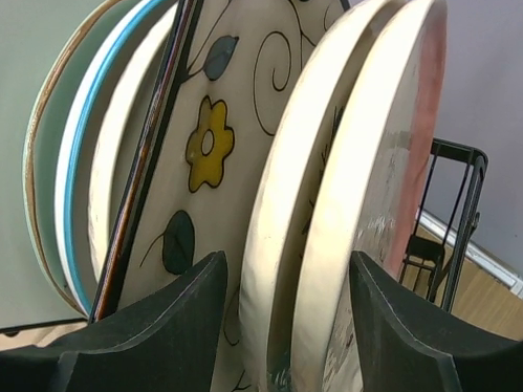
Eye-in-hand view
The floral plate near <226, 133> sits 2 in from the gripper's fingertips.
